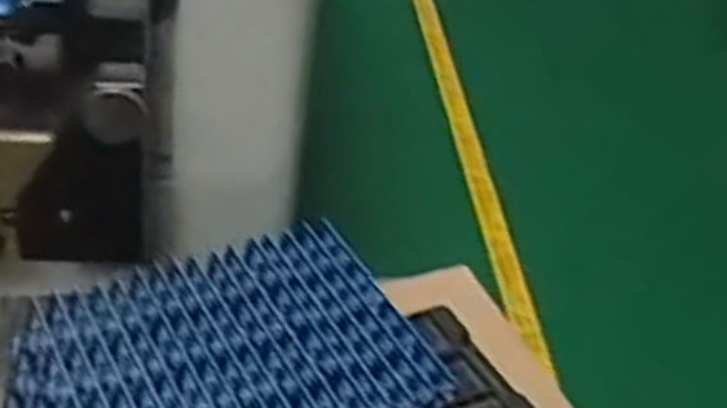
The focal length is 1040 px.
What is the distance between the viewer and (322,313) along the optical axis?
0.776m

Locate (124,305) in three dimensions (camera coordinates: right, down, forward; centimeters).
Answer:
(-17.6, 7.5, 75.3)

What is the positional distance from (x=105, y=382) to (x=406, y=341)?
217 mm

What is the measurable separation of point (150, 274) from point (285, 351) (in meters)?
0.124

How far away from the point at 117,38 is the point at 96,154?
0.304 ft

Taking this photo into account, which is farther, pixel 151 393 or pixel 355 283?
pixel 355 283

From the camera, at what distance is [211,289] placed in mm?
777

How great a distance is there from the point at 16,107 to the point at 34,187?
0.072 metres

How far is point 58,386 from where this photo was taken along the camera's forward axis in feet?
2.285

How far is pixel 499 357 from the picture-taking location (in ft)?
3.072

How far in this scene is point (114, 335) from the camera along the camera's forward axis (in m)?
0.727

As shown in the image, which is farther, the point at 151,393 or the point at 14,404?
the point at 14,404

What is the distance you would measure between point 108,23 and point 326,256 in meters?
0.250

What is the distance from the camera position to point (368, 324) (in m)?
0.769

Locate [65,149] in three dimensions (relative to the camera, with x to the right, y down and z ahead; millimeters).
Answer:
(-233, -43, 789)

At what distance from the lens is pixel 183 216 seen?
43.65 inches

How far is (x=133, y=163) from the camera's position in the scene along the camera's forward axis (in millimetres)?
812

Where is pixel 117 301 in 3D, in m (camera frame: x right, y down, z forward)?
(-0.183, 0.073, 0.756)

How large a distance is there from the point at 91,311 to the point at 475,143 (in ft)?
5.569

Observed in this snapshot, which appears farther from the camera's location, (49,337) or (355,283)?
(355,283)

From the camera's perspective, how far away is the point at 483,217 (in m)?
2.101
